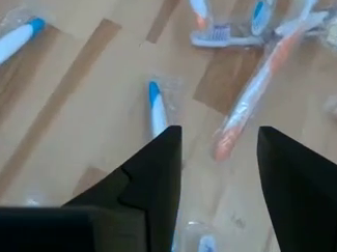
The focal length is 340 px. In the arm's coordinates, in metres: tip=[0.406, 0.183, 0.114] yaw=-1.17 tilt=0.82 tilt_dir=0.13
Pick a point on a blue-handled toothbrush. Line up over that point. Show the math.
Blue-handled toothbrush: at (159, 114)
Where the gripper would land: (152, 186)
Error right in the image ~ 0.001 m
Error up in the image ~ 0.045 m
Image right, in the arm's axes = (cos(yaw), sin(yaw)) = (cos(-1.17), sin(-1.17)) = (0.390, -0.921)
Image up, in the arm's axes = (-sin(yaw), cos(yaw)) = (0.921, 0.390)
Move = error right * image right + error up * image up = 0.001 * (0.390, -0.921) + 0.045 * (0.921, 0.390) = (0.042, 0.017) m
Goal = tip + move = (0.406, 0.183) + (0.042, 0.017) = (0.448, 0.200) m
Distance to move = sqrt(0.042**2 + 0.017**2) = 0.045 m
Lined up before moving (within 0.02 m)? 0.045 >= 0.02, so no
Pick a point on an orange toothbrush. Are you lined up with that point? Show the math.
Orange toothbrush: at (256, 97)
Where the gripper would land: (152, 186)
Error right in the image ~ 0.075 m
Error up in the image ~ 0.066 m
Image right, in the arm's axes = (cos(yaw), sin(yaw)) = (cos(-1.17), sin(-1.17)) = (0.390, -0.921)
Image up, in the arm's axes = (-sin(yaw), cos(yaw)) = (0.921, 0.390)
Move = error right * image right + error up * image up = 0.075 * (0.390, -0.921) + 0.066 * (0.921, 0.390) = (0.090, -0.043) m
Goal = tip + move = (0.406, 0.183) + (0.090, -0.043) = (0.496, 0.140) m
Distance to move = sqrt(0.090**2 + (-0.043)**2) = 0.100 m
Lined up (within 0.02 m)? 0.100 >= 0.02, so no
